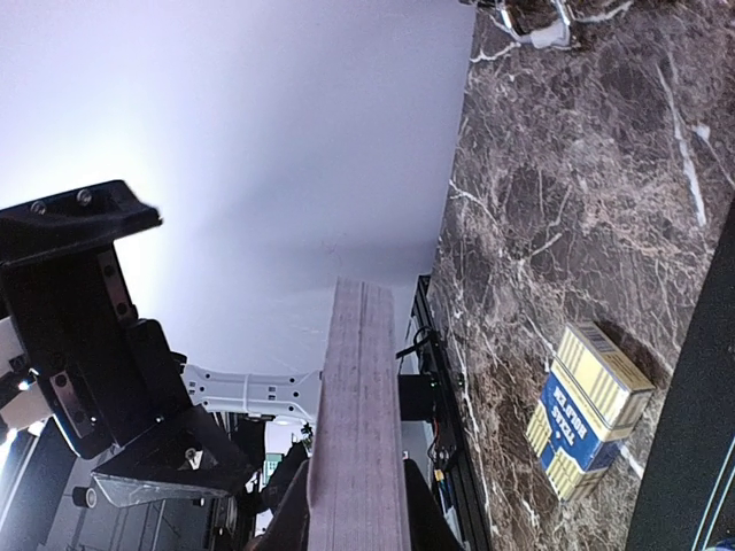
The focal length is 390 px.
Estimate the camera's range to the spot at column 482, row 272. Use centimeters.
It's about 38.9 centimeters away.
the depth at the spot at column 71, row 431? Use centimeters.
Somewhere near 14.2 centimeters.
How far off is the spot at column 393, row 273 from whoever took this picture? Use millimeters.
I'd estimate 651 millimeters.
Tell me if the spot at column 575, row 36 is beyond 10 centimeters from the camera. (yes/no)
yes
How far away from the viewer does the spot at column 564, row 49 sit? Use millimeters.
It's 219 millimeters away.
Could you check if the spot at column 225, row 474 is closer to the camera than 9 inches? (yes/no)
yes
